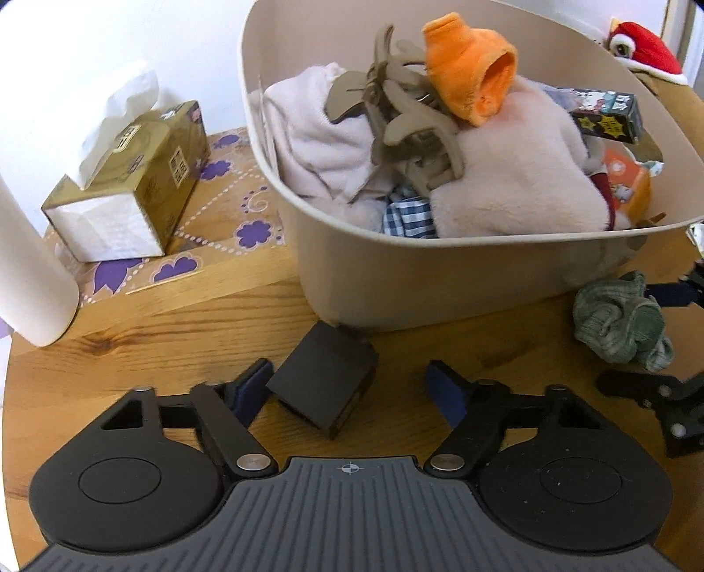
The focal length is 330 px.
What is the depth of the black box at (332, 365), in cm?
14.1
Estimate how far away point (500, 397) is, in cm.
8.7
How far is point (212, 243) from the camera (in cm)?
22.2
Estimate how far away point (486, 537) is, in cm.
4.0
